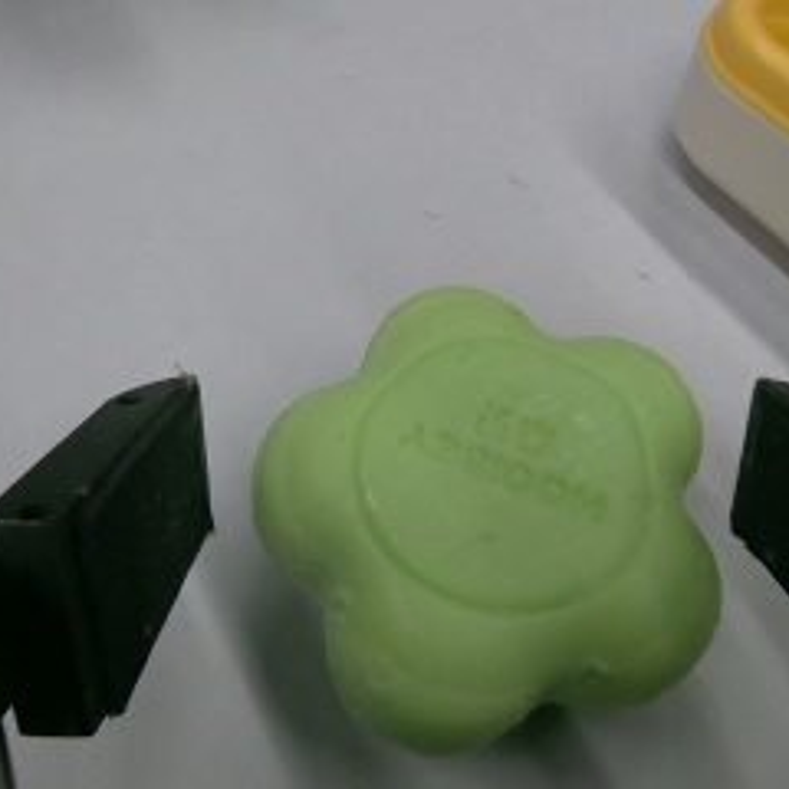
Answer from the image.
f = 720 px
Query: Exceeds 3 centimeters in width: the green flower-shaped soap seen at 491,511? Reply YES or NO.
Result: YES
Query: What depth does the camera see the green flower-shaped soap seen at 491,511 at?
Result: 8.7 centimeters
